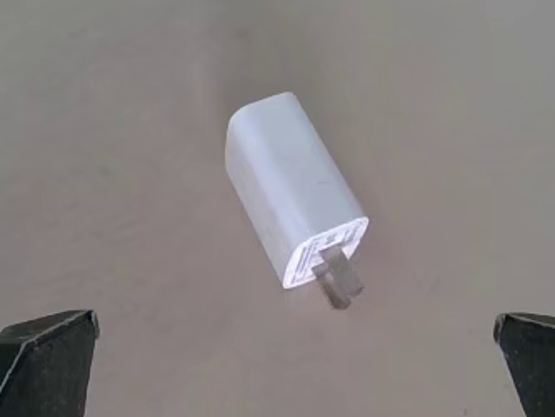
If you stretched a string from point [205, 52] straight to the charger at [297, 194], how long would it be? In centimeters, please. 8.2
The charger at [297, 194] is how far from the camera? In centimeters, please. 19.8
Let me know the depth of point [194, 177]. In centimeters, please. 22.6
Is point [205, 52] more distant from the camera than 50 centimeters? no
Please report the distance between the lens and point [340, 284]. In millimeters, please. 209
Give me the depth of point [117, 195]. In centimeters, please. 21.8
